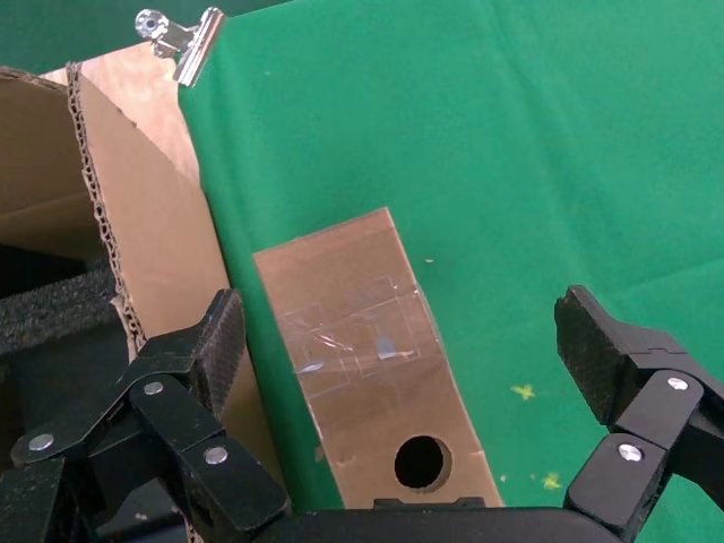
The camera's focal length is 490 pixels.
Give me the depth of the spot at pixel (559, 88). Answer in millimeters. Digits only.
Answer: 454
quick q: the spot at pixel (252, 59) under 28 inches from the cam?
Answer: yes
